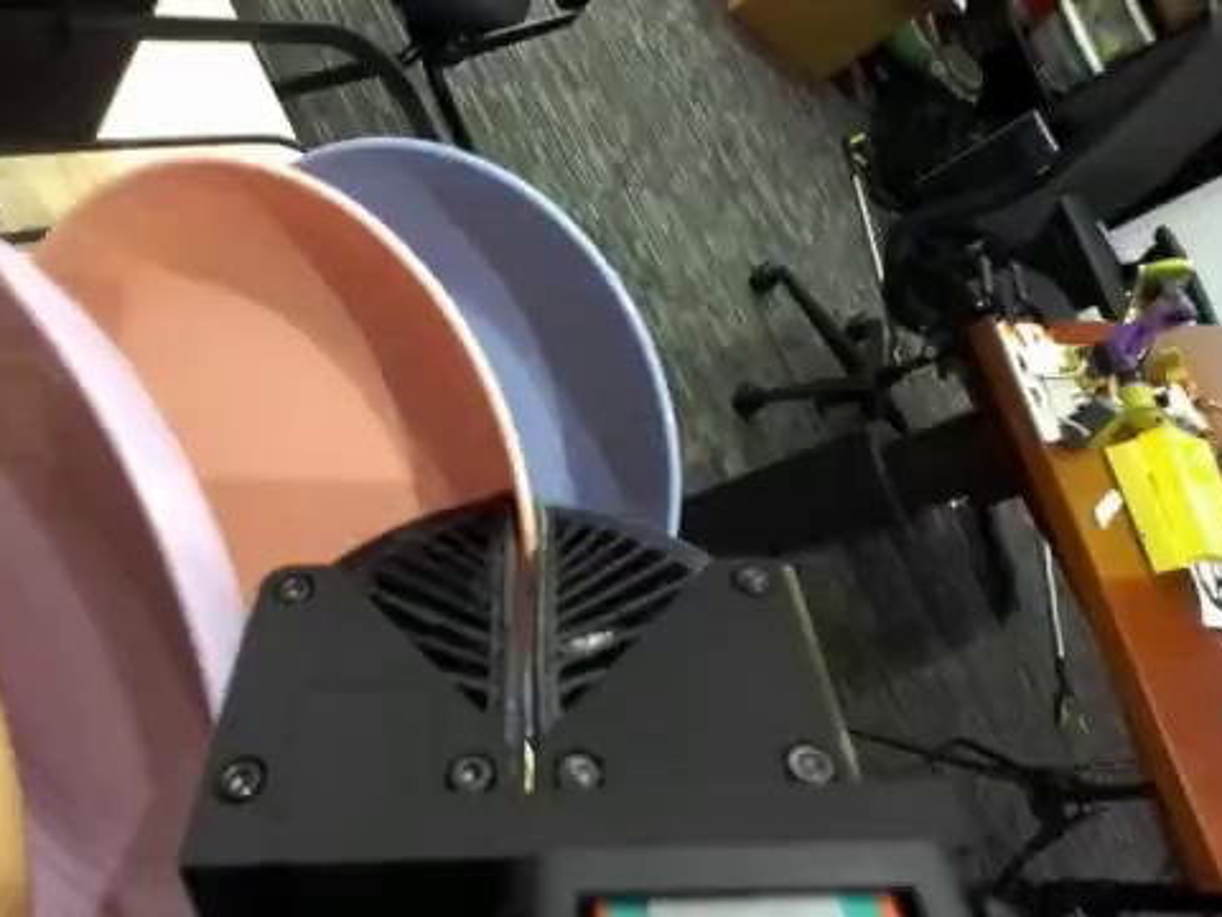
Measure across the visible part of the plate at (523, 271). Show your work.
True size ≈ 12.5 cm
Edges: (398, 138), (676, 525)
Size in the image = √((676 - 398)² + (525 - 138)²) = 477 px
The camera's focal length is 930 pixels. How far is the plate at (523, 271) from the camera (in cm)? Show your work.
Distance from the camera = focal length × true size / size in the image = 930 × 12.5 / 477 = 24.4 cm
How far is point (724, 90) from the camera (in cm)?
262.5
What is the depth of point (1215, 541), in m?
1.15
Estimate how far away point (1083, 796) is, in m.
1.77
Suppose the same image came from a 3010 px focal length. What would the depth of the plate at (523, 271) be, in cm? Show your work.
Distance from the camera = focal length × true size / size in the image = 3010 × 12.5 / 477 = 78.9 cm
